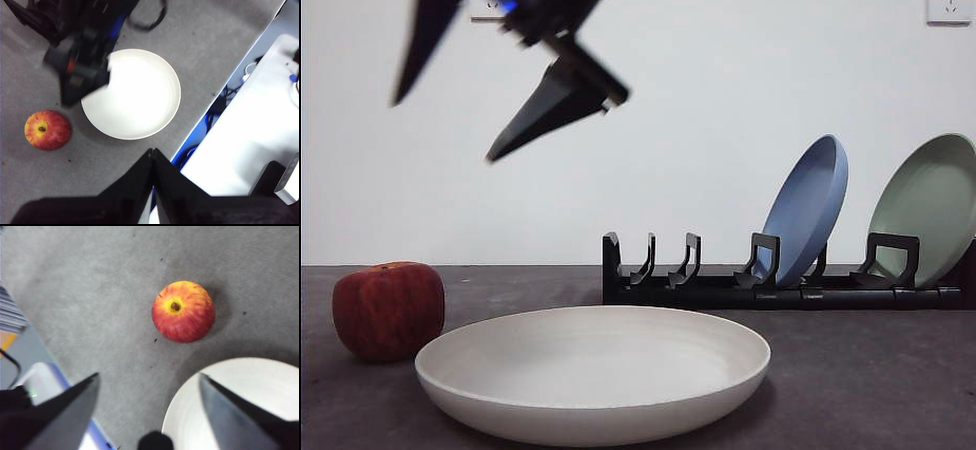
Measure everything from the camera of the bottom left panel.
Q: open gripper how much for the apple at pixel (183, 312)?
A: approximately 68 millimetres
